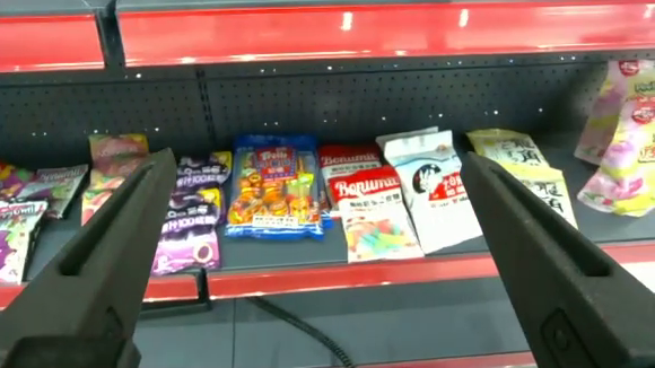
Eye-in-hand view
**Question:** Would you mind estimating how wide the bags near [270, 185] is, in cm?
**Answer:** 16cm

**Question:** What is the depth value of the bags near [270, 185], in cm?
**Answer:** 66cm

